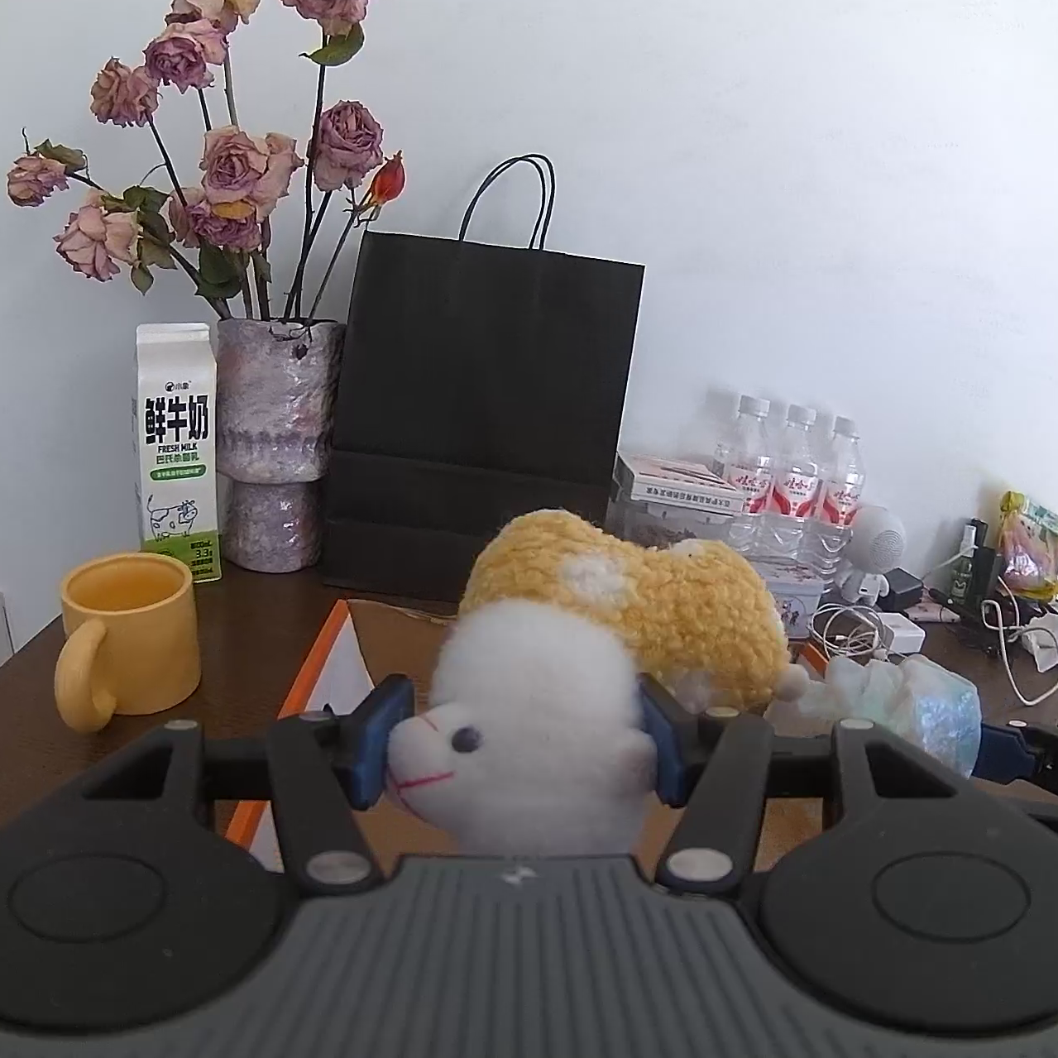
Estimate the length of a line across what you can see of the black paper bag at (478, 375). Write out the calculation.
Physical size ≈ 24.5 cm
Opposite edges: (343, 355), (623, 397)
Apparent size = sqrt((623 - 343)^2 + (397 - 355)^2) = 283 px
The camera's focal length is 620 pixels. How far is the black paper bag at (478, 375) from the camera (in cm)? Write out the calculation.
Distance = focal length * physical size / apparent size = 620 * 24.5 / 283 = 53.7 cm
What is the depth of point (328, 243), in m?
0.549
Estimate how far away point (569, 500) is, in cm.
54.6
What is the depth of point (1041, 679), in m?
0.527
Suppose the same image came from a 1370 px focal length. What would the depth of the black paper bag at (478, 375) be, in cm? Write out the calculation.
Distance = focal length * physical size / apparent size = 1370 * 24.5 / 283 = 118.6 cm
